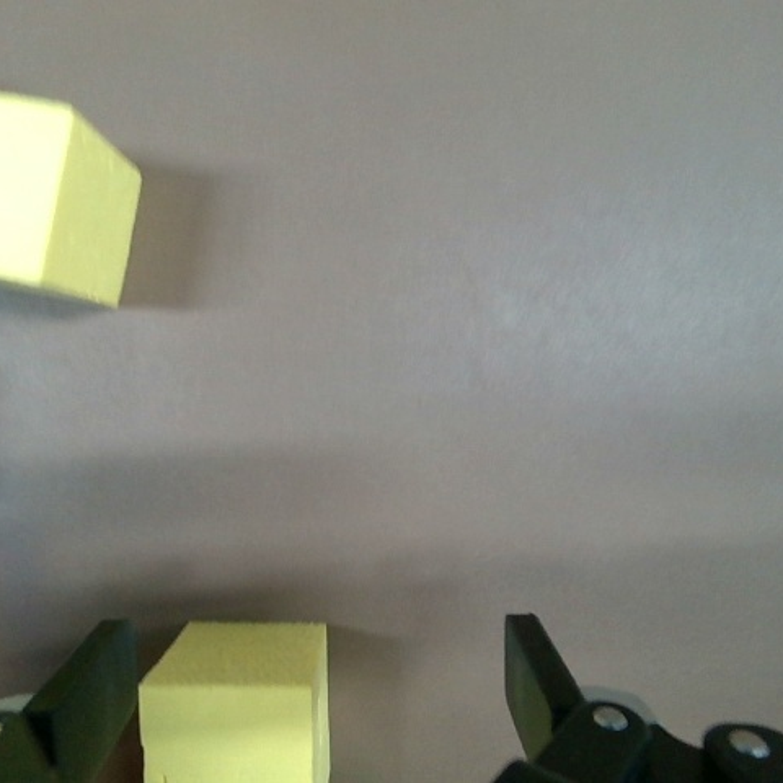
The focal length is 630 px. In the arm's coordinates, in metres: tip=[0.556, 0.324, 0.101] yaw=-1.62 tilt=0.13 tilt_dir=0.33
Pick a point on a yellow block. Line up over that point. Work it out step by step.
Yellow block: pixel (2, 188)
Going straight down, the gripper lands at: (347, 537)
Error right in the picture ≈ -0.110 m
Error up in the picture ≈ 0.131 m
Picture right, in the arm's axes = (cos(yaw), sin(yaw)) = (cos(-1.62), sin(-1.62)) = (-0.049, -0.999)
Picture up, in the arm's axes = (-sin(yaw), cos(yaw)) = (0.999, -0.049)
Move = error right × picture right + error up × picture up = -0.110 × (-0.049, -0.999) + 0.131 × (0.999, -0.049) = (0.136, 0.103) m
New position = tip + move = (0.556, 0.324) + (0.136, 0.103) = (0.692, 0.427) m
Distance to move = √(0.136² + 0.103²) = 0.171 m
Already lined up (within 0.02 m)? 0.171 ≥ 0.02, so no
